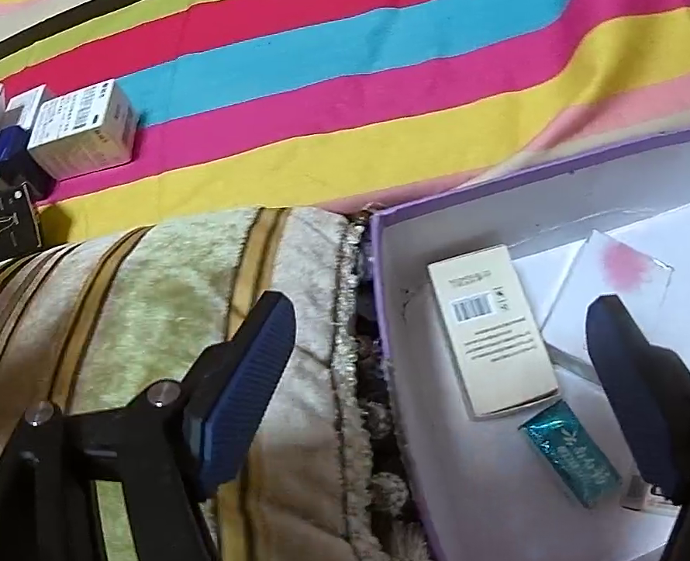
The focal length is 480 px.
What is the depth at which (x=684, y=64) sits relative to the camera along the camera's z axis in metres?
0.214

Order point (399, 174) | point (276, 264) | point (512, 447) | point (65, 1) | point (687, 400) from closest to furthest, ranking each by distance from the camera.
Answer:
point (687, 400) → point (276, 264) → point (399, 174) → point (512, 447) → point (65, 1)

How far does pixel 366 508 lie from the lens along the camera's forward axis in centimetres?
14.8

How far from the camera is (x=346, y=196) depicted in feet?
0.787

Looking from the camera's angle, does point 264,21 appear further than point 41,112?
Yes

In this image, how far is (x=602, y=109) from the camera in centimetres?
21.1

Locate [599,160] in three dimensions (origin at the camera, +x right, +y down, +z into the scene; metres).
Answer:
(0.134, -0.060, 0.221)

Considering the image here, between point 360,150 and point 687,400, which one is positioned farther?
point 360,150

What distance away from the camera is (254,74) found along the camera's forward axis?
286mm

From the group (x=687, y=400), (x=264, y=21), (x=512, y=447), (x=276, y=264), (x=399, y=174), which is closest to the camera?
(x=687, y=400)

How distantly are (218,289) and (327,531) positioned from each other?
3.66 inches

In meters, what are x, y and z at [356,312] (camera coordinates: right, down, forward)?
(0.005, 0.014, 0.207)

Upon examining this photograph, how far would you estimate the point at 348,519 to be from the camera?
0.458ft

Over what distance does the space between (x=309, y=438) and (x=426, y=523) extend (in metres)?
0.064

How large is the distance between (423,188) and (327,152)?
0.057 metres

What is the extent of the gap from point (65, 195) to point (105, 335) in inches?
6.70

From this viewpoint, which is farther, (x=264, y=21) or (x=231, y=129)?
(x=264, y=21)

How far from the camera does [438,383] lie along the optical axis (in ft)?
0.942

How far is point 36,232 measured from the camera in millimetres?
239

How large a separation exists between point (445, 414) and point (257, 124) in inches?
8.05

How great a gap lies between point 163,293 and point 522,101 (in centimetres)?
20.8

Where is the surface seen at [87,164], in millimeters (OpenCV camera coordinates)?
(-169, -63, 271)

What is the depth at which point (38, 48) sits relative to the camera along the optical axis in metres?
0.363
